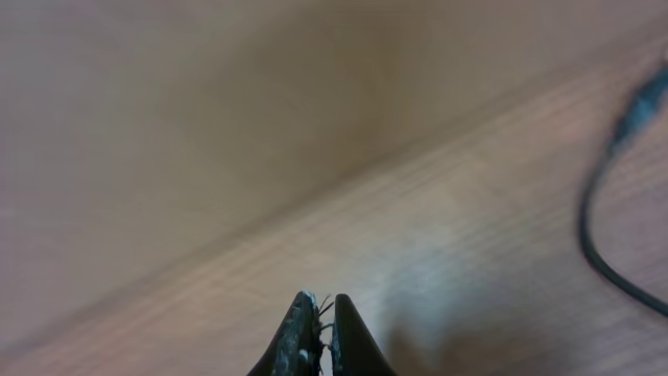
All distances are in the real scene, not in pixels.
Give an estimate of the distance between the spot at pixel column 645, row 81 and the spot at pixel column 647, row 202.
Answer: 0.067 meters
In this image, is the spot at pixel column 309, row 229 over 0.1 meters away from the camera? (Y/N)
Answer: Y
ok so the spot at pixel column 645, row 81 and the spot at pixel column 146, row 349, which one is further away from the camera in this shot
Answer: the spot at pixel column 146, row 349
